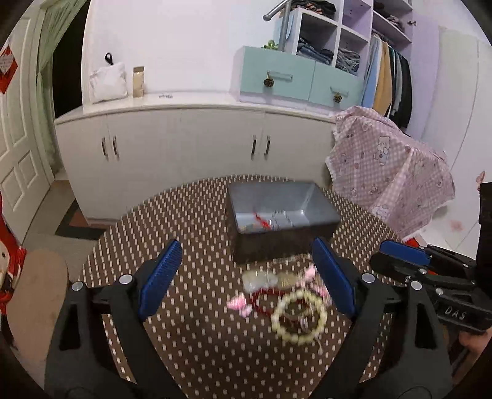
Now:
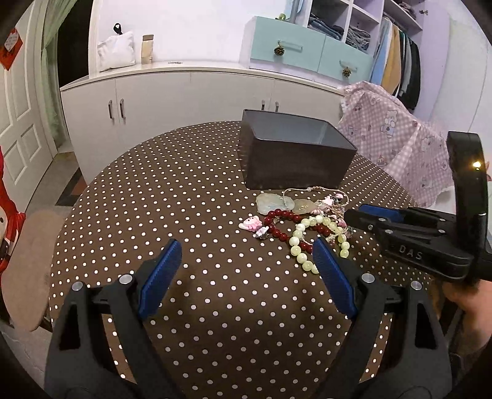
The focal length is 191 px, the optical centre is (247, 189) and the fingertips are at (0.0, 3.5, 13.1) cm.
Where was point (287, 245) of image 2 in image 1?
[269, 321]
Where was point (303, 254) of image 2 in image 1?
[283, 329]
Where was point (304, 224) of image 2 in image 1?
[285, 301]
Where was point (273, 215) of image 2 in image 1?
[257, 293]
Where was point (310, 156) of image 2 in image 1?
[292, 233]
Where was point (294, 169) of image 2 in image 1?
[278, 242]
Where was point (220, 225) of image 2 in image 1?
[210, 303]
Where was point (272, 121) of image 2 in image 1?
[256, 192]
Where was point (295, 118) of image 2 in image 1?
[279, 186]
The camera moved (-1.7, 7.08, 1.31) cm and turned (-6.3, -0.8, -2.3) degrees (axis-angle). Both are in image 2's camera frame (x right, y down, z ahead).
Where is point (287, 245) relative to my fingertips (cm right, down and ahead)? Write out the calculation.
In image 1: (269, 321)
Lens distortion: too large to triangulate
Depth ≈ 17.5 cm
Right of the camera ≈ 3.9 cm
Down from the camera ≈ 5.4 cm
From the fingertips = (right, down, depth) − fingertips = (3.9, 5.4, 17.5) − (0.0, 3.5, 13.1) = (3.9, 1.9, 4.4) cm
Between the fingers? no
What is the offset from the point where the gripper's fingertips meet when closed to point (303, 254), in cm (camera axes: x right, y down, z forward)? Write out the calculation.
In image 1: (283, 329)
Lens distortion: too large to triangulate
Depth ≈ 15.7 cm
Right of the camera ≈ 5.0 cm
Down from the camera ≈ 5.8 cm
From the fingertips = (right, down, depth) − fingertips = (5.0, 5.8, 15.7) − (0.0, 3.5, 13.1) = (5.0, 2.3, 2.6) cm
Between the fingers? no
